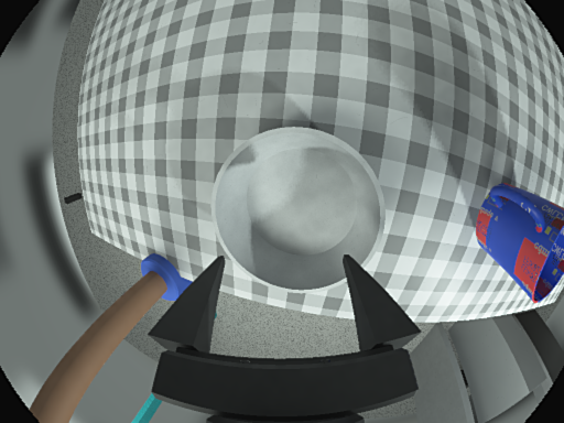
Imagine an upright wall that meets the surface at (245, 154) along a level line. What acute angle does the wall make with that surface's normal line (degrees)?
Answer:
76
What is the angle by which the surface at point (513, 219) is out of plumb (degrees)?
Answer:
0
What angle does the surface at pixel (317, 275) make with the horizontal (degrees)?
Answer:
76
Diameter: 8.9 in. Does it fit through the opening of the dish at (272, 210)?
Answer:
No.
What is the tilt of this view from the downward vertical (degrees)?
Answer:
23
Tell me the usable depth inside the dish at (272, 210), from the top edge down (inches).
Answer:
1.7
